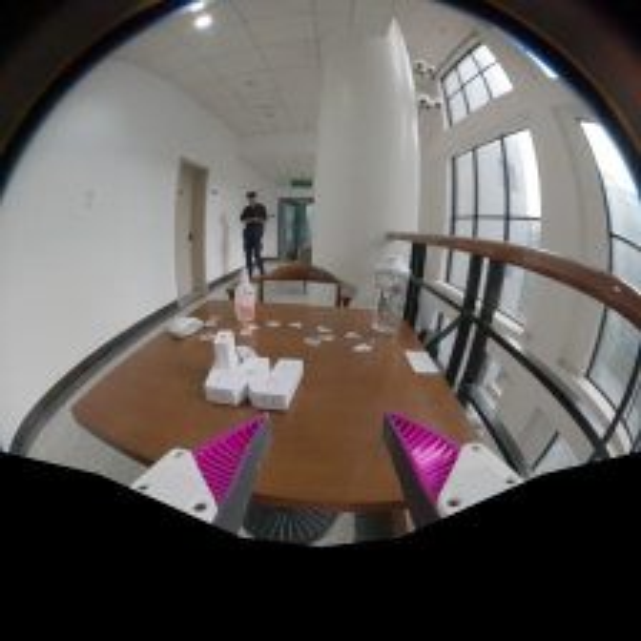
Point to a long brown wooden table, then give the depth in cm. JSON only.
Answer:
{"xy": [330, 402], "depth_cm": 38.8}

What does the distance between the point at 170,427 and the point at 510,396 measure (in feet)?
10.520

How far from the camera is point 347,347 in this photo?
579 mm

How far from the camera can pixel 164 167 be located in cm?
215.1

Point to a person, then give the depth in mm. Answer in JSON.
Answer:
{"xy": [253, 230], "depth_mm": 4347}

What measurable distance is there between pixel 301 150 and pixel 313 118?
0.927m

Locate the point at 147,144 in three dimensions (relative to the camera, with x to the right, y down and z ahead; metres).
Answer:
(-1.900, -1.916, 1.645)

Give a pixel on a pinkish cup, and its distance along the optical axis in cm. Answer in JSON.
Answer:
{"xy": [244, 299], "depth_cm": 66.1}

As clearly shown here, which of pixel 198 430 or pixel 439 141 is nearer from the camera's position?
pixel 198 430

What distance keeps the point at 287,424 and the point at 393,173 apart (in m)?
1.746

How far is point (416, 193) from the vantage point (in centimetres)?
165.8

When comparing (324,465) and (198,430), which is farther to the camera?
(198,430)

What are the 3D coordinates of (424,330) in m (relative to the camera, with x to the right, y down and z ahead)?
(0.436, 0.045, 0.989)

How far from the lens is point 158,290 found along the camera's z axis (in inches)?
101.08

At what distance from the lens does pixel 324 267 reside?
181.3 centimetres

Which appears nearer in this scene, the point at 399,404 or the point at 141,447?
the point at 141,447

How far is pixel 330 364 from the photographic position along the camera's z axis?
503 millimetres

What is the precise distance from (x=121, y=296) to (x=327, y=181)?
86.13 inches

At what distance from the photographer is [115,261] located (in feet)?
5.668

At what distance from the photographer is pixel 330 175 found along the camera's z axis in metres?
1.615
